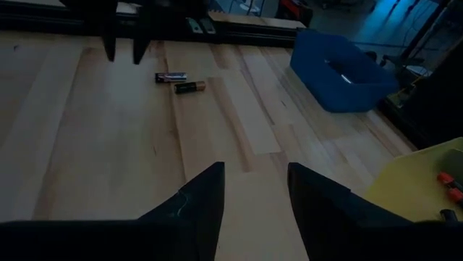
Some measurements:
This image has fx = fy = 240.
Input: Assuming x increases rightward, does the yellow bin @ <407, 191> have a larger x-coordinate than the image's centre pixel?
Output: Yes.
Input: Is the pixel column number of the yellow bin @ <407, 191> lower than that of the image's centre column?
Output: No.
